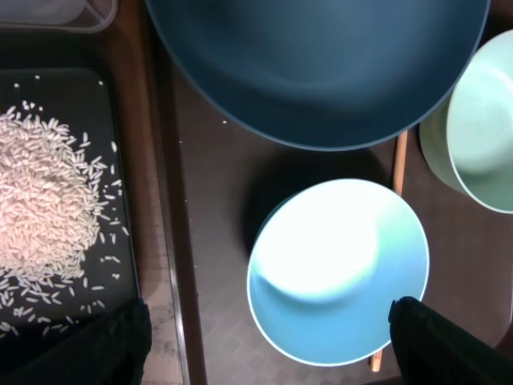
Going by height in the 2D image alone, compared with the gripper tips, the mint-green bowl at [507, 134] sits higher.
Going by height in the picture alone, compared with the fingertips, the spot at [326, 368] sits lower.
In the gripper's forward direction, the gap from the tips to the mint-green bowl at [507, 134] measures 0.195 m.
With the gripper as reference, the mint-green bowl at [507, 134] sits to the right.
